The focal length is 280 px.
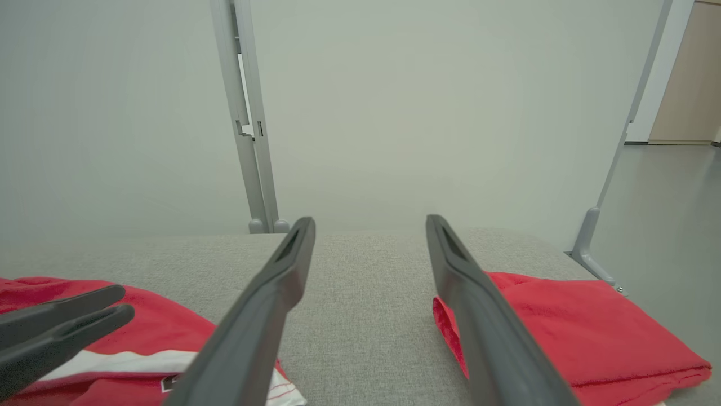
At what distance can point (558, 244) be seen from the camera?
0.867 meters

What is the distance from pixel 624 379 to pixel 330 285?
10.82 inches

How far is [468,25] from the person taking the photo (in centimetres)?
60.3

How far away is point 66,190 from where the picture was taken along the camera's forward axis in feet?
2.285

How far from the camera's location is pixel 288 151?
0.689 meters

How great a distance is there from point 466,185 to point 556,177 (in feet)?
0.864

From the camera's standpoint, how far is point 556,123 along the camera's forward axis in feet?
2.329

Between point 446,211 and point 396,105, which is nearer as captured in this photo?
point 396,105

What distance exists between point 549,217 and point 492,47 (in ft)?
1.722

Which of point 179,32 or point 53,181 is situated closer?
point 179,32

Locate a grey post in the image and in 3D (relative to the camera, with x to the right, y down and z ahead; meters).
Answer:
(256, 102), at (-0.240, -0.231, 0.639)

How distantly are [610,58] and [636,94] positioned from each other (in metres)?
0.130

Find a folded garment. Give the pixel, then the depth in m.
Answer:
[562,328], 0.239 m

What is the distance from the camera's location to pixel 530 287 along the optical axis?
10.66 inches

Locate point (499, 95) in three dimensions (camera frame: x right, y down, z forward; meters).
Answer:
(0.340, -0.262, 0.669)

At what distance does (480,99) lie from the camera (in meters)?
0.671

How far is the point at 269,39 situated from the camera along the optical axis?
589 millimetres

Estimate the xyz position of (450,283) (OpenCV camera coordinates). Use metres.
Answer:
(0.027, 0.024, 0.082)

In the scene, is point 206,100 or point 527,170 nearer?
point 206,100
